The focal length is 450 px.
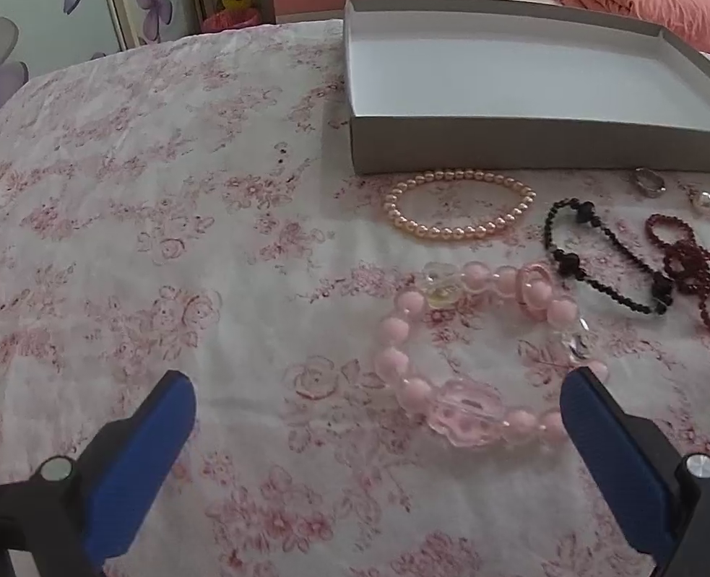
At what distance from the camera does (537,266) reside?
0.549 ft

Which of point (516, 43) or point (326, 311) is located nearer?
point (326, 311)

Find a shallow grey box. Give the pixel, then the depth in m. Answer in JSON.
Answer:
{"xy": [526, 137], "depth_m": 0.201}

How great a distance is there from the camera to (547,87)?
0.899 feet

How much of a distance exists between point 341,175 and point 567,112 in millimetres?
163

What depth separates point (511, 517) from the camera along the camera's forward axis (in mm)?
123

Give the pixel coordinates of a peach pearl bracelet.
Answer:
(458, 233)

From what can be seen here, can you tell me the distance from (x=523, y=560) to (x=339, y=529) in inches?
2.33

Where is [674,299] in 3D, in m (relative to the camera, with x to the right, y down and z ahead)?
(0.146, 0.008, 0.166)

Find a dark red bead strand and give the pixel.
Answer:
[703,276]

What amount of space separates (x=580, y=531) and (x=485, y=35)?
371 millimetres

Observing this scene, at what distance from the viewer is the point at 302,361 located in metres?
0.16

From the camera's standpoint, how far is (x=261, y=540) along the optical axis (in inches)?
4.85

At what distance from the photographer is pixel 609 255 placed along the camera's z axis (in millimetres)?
184

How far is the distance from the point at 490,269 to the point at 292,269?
3.32 inches

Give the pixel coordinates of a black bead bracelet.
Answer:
[606,273]

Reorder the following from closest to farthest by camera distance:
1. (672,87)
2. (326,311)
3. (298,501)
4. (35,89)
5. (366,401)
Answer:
(298,501), (366,401), (326,311), (672,87), (35,89)

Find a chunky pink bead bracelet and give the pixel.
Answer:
[404, 367]

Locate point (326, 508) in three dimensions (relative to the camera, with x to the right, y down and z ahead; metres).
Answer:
(-0.010, 0.070, 0.130)

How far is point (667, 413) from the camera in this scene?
0.445 feet

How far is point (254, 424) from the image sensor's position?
0.15 meters

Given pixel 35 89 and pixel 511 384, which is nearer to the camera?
pixel 511 384
